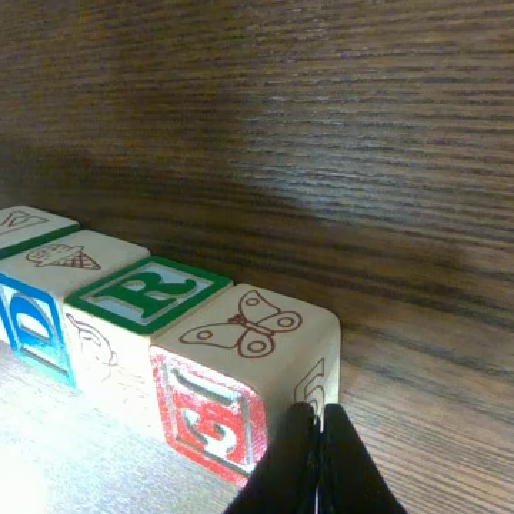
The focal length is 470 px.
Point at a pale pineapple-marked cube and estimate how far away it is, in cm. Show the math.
Position in the image: (50, 270)
Endpoints: (16, 352), (87, 229)
Apparent size = √((87 - 16)² + (352 - 229)²) = 142 px
True size ≈ 3.9 cm
Depth = focal length × true size / apparent size = 470 × 3.9 / 142 = 12.9 cm
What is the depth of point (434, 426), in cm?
10.4
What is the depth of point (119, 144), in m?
0.123
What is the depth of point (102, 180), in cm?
13.1
